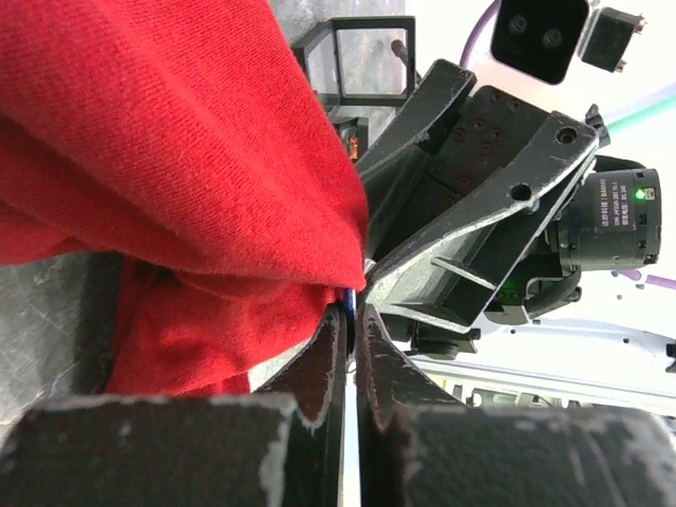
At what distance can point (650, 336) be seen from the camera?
1.455ft

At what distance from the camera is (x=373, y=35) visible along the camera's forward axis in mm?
521

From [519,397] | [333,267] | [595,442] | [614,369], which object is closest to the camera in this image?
[595,442]

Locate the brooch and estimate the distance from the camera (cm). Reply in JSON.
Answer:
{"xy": [352, 304], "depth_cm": 13.7}

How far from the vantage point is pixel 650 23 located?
0.65 meters

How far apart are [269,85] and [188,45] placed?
2.5cm

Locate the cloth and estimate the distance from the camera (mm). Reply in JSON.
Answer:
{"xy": [168, 137], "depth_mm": 83}

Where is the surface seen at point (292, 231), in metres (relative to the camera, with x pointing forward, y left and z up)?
(0.109, 0.011, 0.005)

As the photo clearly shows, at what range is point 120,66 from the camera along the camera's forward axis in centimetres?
7.6

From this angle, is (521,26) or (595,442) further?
(521,26)

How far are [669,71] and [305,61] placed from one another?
25.14 inches

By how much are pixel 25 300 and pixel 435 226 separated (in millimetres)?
134

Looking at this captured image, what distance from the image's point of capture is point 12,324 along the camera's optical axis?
139 millimetres

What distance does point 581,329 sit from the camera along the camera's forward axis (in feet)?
1.60

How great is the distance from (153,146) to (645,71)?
2.666ft

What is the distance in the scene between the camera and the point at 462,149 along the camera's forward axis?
0.21 meters

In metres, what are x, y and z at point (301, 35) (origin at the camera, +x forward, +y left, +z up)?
(0.324, 0.025, 0.154)

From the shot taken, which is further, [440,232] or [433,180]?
[433,180]

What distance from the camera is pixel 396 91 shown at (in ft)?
2.25
